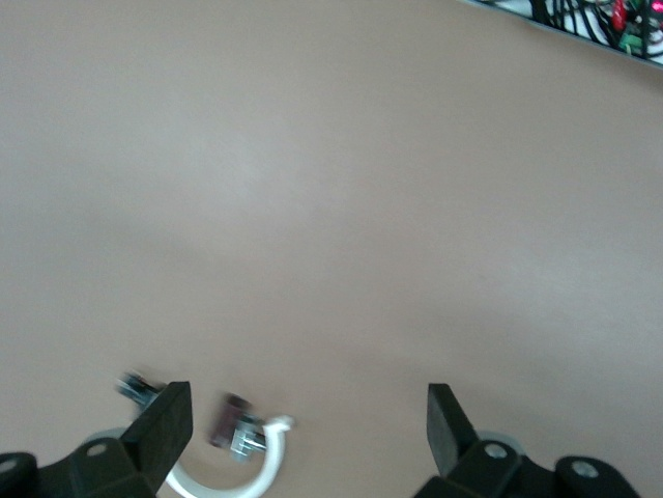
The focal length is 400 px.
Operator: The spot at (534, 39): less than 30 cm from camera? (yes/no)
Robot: No
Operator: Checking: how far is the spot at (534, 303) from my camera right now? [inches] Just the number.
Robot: 19.6
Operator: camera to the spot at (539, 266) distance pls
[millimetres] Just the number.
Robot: 496
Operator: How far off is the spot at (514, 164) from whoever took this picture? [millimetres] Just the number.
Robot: 496
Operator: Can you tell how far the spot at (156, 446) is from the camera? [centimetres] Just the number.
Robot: 12.2
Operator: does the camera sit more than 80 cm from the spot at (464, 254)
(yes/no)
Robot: No
